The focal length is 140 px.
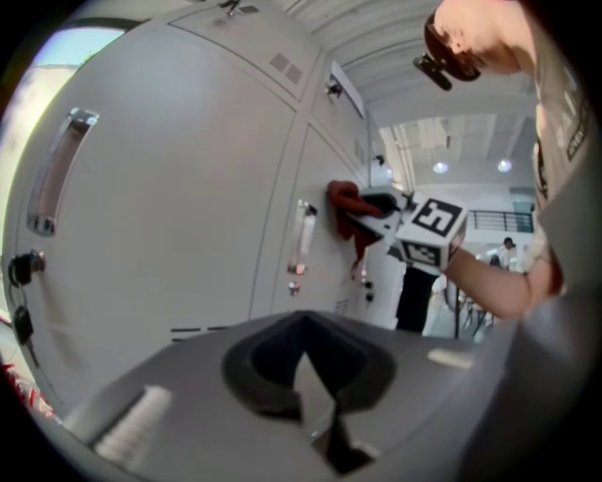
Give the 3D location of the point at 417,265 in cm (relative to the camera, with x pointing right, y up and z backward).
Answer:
(17.7, -3.7, -18.2)

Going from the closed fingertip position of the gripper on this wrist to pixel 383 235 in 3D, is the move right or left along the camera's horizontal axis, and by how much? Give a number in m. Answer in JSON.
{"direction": "right", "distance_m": 0.121}

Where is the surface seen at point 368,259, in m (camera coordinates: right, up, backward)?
(0.215, -0.060, -0.436)

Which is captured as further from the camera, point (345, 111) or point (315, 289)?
point (345, 111)

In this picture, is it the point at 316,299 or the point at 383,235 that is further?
the point at 316,299

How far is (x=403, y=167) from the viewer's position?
14.959ft

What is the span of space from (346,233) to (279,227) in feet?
0.527

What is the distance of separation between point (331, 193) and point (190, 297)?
230 mm

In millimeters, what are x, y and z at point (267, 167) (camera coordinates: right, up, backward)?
(-43, 92, -162)

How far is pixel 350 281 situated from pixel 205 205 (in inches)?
13.31

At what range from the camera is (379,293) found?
0.597 meters

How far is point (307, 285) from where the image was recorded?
22.5 cm

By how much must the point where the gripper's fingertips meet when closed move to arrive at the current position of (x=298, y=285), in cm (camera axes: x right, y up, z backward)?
(-1.3, -1.5, -10.1)

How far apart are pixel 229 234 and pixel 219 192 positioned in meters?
0.044

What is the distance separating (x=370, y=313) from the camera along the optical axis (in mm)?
515

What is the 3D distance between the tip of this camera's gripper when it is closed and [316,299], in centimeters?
14.6

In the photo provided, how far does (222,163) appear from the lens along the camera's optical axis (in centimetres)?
12.4

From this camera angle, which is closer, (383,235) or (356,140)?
(383,235)

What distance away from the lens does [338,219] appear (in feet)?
0.906

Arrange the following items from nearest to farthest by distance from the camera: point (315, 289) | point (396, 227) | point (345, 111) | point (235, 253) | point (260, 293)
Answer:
point (235, 253), point (260, 293), point (396, 227), point (315, 289), point (345, 111)

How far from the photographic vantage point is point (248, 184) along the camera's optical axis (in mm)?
147

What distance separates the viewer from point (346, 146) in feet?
1.012

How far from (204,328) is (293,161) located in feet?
0.779

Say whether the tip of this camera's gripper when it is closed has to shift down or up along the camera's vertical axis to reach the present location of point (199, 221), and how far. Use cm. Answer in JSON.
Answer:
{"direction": "up", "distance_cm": 7.1}

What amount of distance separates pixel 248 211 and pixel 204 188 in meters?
0.051

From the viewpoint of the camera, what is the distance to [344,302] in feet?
1.080

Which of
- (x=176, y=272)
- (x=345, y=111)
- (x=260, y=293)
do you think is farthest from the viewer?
(x=345, y=111)
